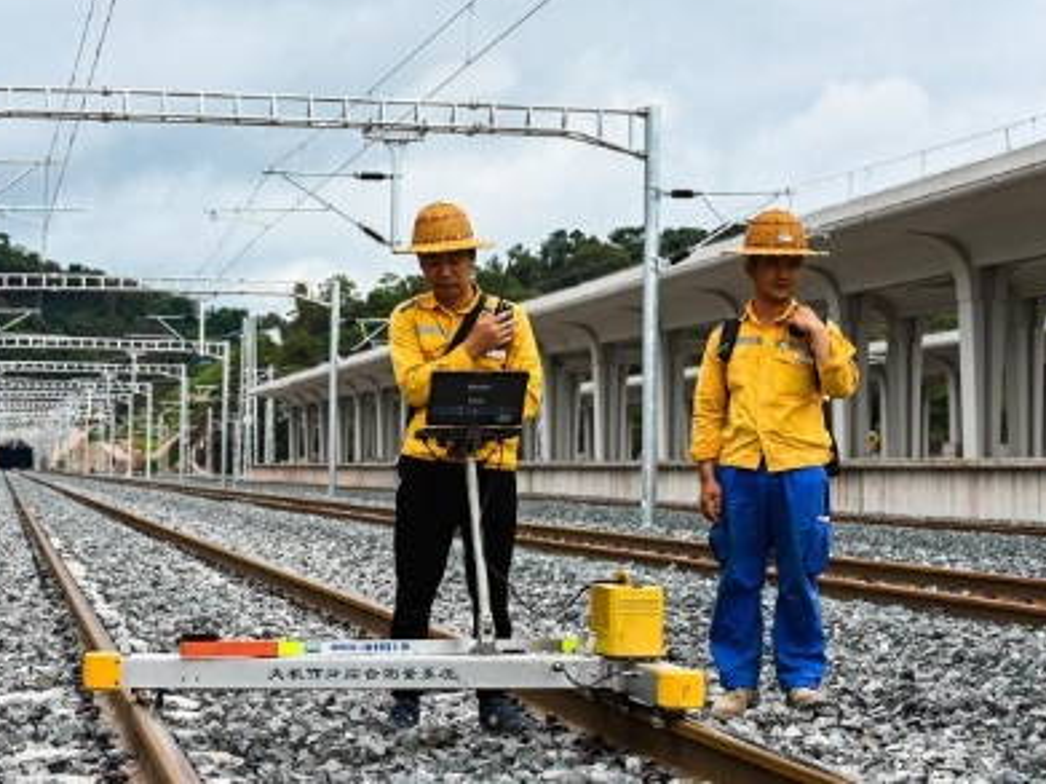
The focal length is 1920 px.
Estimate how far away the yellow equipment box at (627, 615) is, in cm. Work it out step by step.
Edges: (626, 572), (626, 660)
True size ≈ 29.5 cm
Size in the image = 660 - 572 = 88 px
Distance from the camera = focal length · true size / size in the image = 1920 · 29.5 / 88 = 643.6 cm
